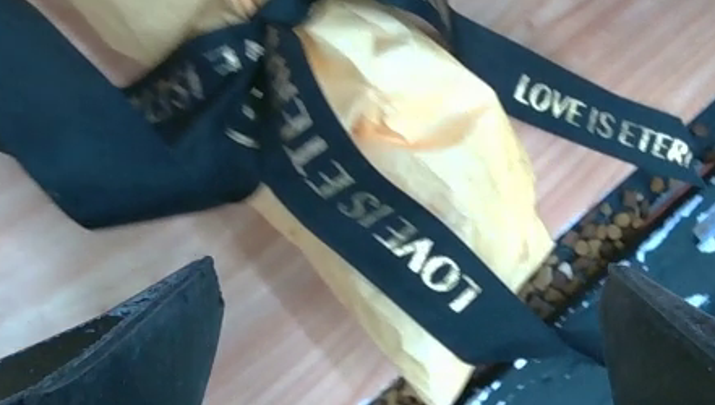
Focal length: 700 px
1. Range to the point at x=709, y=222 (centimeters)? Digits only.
29.5
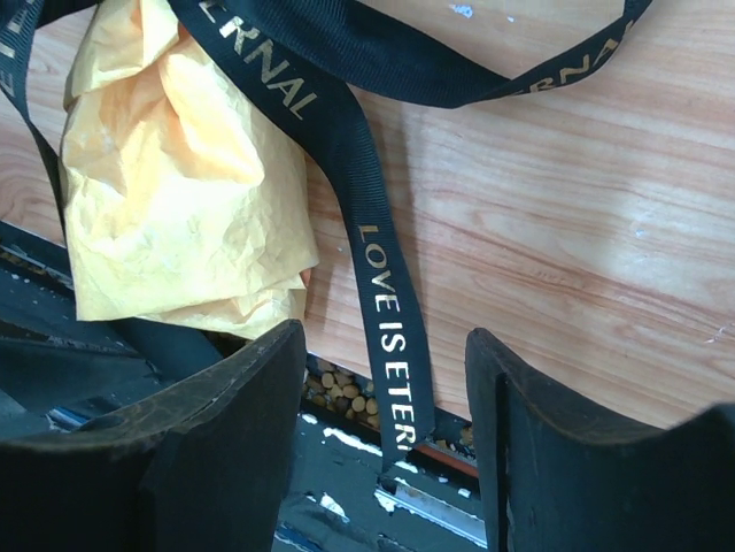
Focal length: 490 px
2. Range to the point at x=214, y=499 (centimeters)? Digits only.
8.1
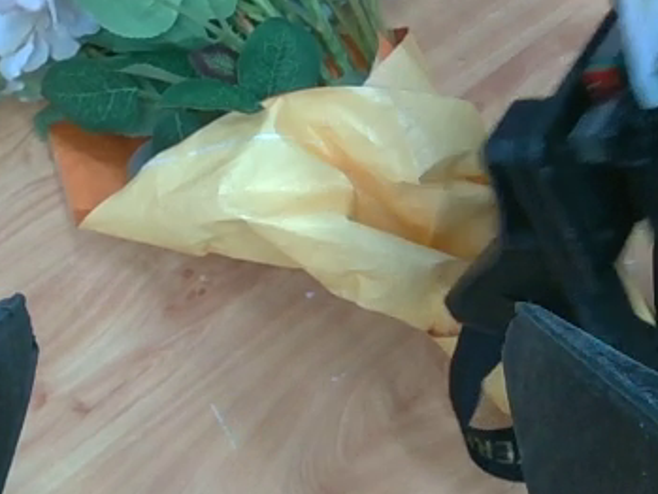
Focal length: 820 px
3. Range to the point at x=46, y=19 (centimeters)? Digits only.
33.7
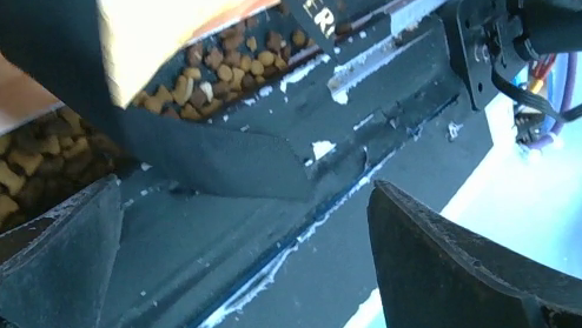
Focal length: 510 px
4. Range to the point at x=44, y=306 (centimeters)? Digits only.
9.0
